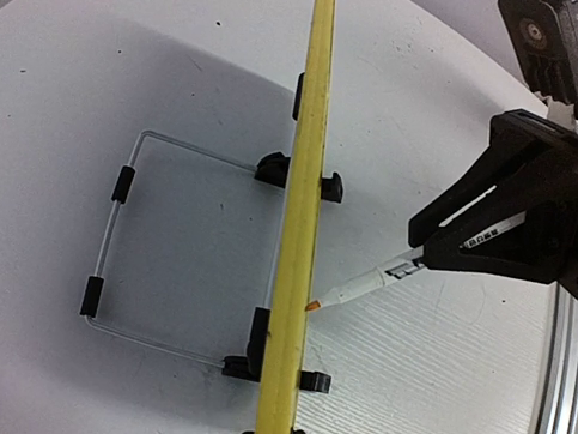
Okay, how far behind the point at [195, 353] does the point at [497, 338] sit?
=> Around 88 millimetres.
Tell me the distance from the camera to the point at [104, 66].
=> Around 335 millimetres.
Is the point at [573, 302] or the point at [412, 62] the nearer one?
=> The point at [573, 302].
